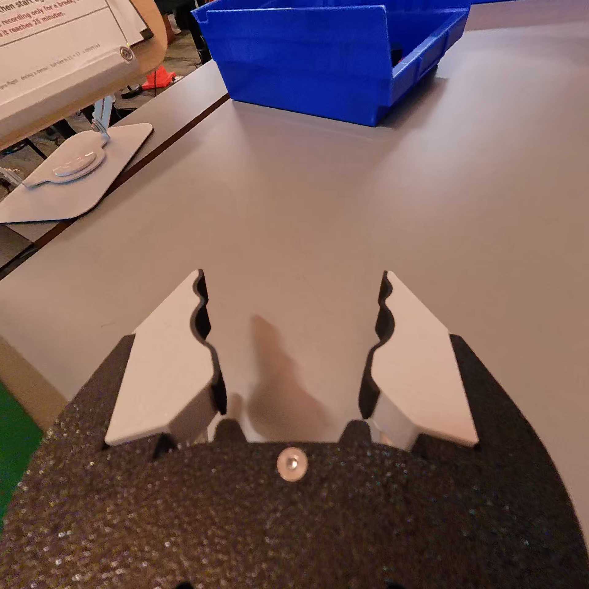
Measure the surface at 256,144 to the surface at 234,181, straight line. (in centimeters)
7.7cm
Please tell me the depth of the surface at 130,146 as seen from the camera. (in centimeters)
37.5cm
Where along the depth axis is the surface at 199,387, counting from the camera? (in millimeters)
69mm
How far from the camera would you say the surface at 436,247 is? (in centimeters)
19.9cm
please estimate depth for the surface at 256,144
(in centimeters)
32.7cm
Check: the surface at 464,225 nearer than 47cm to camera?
Yes
